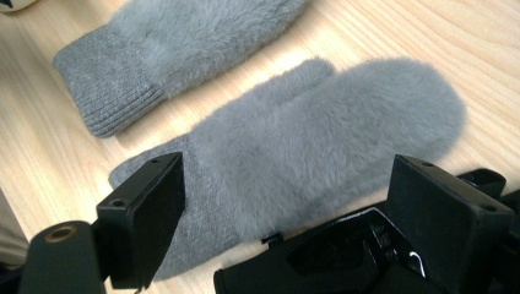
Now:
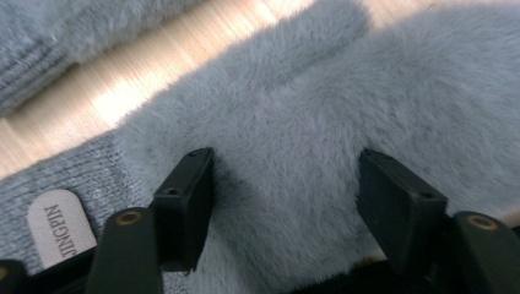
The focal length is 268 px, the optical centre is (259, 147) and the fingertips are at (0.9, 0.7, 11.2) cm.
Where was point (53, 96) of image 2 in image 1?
[146, 120]
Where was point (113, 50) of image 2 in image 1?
[184, 93]
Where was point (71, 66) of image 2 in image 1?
[161, 101]
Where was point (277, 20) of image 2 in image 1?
[282, 72]
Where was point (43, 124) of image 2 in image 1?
[137, 138]
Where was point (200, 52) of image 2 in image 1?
[236, 91]
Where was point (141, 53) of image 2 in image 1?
[201, 94]
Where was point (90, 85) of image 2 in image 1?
[168, 113]
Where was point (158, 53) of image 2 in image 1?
[211, 93]
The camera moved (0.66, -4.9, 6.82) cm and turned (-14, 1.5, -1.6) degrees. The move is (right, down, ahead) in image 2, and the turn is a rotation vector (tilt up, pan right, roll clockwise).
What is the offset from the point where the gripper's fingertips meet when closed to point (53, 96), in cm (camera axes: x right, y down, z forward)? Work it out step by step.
Same point in image 1: (146, 120)
Lens distortion: small
Without the rotation = (146, 120) rotated by (14, -1.5, 1.6) degrees = (132, 46)
Disparity in x = 132 - 53 = 79 px
Pixels from centre = 132 - 259 = -127 px
Depth = (focal length * move right - pixels from centre * move ahead) / disparity = (268 * 0.66 - (-127) * 6.82) / 79 = (176.88 - (-866.14)) / 79 = 1043.02 / 79 = 13.2 cm
Right of the camera ≈ -10.3 cm
Down from the camera ≈ -2.5 cm
From the fingertips = (right, down, depth) - fingertips = (-10.3, -2.5, 13.2) - (0.9, 0.7, 11.2) = (-11.2, -3.2, 2.0) cm
Would the fingertips close on that exact spot? no
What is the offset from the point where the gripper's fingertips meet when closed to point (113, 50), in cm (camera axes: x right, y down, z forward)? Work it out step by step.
Same point in image 1: (184, 93)
Lens distortion: small
Without the rotation = (184, 93) rotated by (14, -1.5, 1.6) degrees = (172, 17)
Disparity in x = 172 - 113 = 59 px
Pixels from centre = 172 - 259 = -87 px
Depth = (focal length * move right - pixels from centre * move ahead) / disparity = (268 * 0.66 - (-87) * 6.82) / 59 = (176.88 - (-593.34)) / 59 = 770.22 / 59 = 13.1 cm
Right of the camera = (x - centre x) * depth / focal length = (113 - 259) * 13.1 / 268 = -7.1 cm
Down from the camera = (y - centre y) * depth / focal length = (50 - 147) * 13.1 / 268 = -4.7 cm
From the fingertips = (right, down, depth) - fingertips = (-7.1, -4.7, 13.1) - (0.9, 0.7, 11.2) = (-8.0, -5.4, 1.9) cm
Would the fingertips close on that exact spot? no
